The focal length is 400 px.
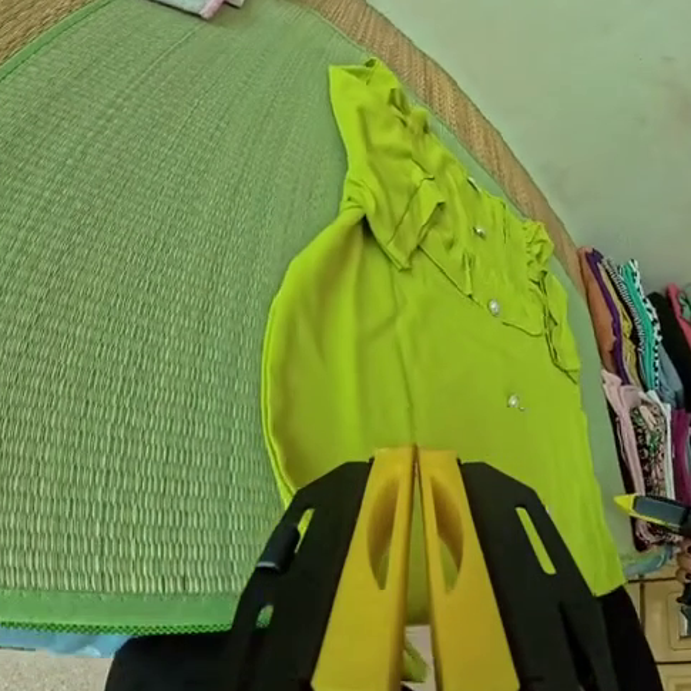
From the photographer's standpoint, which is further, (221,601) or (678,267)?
(678,267)

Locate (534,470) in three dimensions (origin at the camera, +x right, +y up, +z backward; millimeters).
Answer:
(237, -149, -444)

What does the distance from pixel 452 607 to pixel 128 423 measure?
179 millimetres

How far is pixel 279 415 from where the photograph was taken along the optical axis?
0.235m

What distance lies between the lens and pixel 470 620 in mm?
58

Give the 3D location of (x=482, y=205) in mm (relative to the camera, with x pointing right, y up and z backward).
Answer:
(218, 246, -650)

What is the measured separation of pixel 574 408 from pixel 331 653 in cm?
70.6

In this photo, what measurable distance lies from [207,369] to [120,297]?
6.5cm

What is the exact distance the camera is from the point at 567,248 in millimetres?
1100

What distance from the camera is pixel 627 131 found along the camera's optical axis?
85.2cm

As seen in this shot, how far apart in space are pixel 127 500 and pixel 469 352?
1.193ft

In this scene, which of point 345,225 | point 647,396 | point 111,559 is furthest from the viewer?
point 647,396

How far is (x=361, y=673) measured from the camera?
52 millimetres

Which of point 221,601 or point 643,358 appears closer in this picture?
point 221,601

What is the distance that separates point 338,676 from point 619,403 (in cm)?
104.9

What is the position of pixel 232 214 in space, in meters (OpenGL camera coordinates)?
(-0.083, 0.098, -0.293)

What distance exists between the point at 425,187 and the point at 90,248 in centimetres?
37.3

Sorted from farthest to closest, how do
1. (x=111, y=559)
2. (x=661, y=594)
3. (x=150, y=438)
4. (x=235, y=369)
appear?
(x=661, y=594) → (x=235, y=369) → (x=150, y=438) → (x=111, y=559)

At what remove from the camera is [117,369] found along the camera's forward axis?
0.194 m

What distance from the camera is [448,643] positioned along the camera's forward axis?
0.055 metres

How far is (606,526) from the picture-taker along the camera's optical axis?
545 mm

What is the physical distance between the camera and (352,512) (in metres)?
0.092

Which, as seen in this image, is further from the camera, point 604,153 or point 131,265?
point 604,153
